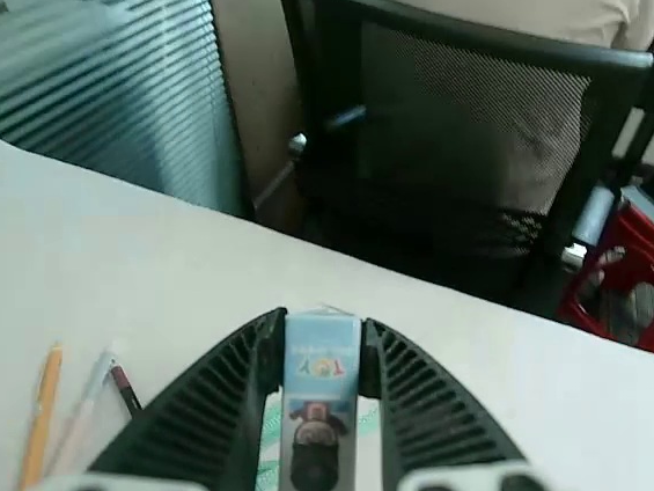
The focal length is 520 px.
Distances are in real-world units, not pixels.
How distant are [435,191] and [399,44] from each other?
238 millimetres

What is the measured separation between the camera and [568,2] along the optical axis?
2.051 ft

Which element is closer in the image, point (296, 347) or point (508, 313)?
point (296, 347)

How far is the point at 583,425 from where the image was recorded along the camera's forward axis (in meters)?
0.446

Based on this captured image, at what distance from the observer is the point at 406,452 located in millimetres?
90

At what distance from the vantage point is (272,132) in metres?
1.401

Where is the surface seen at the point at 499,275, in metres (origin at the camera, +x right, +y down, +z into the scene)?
(0.283, 0.048, 0.842)

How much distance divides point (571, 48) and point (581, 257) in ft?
1.125

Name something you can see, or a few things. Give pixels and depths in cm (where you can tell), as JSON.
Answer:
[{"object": "light blue glue stick", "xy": [314, 427], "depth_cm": 12.7}, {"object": "black mesh chair", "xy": [479, 148]}]

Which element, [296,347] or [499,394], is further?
[499,394]

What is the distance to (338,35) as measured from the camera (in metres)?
0.701

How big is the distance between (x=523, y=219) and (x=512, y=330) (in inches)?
12.03

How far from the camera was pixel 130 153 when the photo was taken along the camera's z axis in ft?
3.516

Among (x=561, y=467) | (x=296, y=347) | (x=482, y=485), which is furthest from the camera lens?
(x=561, y=467)

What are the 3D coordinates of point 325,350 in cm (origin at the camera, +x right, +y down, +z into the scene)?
(0.0, 2.6, 12.8)

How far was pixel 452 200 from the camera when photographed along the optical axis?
0.799 meters

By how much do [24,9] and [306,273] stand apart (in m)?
0.613

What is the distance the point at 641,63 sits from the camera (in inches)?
20.15
